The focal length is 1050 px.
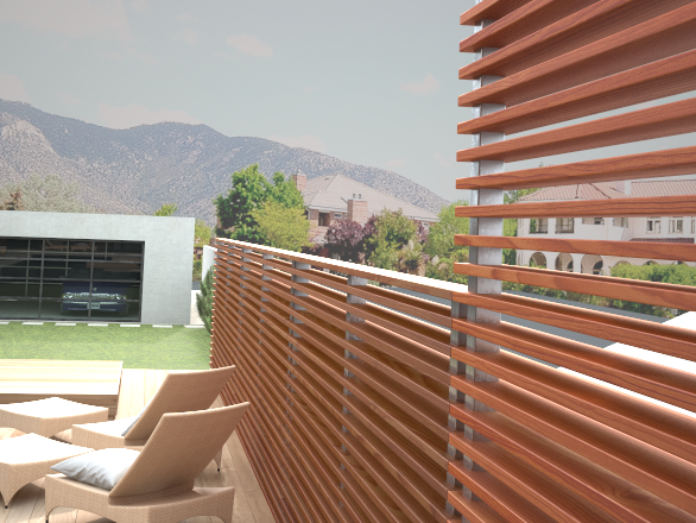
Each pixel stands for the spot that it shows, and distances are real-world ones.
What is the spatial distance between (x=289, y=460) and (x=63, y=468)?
142 centimetres

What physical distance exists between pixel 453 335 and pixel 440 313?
122mm

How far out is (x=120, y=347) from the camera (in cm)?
2172

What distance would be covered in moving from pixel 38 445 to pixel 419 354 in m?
4.82

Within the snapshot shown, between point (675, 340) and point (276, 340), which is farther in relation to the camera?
point (276, 340)

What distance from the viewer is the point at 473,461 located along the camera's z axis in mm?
3169

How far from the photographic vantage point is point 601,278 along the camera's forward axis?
2372mm

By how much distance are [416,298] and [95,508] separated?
3228mm

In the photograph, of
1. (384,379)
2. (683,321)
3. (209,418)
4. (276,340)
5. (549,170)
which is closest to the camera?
(549,170)

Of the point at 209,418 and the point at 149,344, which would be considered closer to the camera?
the point at 209,418

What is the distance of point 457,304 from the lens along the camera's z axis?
3.33 meters

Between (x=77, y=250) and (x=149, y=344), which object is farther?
(x=77, y=250)

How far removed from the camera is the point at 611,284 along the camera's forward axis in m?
2.17

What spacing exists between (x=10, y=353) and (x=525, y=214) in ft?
61.4

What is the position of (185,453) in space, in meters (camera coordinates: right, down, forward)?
(-0.98, 1.15, 6.51)

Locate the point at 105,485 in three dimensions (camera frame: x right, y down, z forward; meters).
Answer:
(-1.48, 1.35, 6.55)

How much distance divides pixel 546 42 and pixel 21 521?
542 centimetres

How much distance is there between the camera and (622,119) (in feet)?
6.95

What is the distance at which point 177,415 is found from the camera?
243 inches

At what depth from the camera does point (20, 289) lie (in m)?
26.9

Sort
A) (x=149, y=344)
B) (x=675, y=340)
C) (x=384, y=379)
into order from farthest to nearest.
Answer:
(x=149, y=344) → (x=384, y=379) → (x=675, y=340)

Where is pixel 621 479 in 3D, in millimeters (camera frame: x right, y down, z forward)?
(591, 466, 2353)

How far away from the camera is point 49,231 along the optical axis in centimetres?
2685
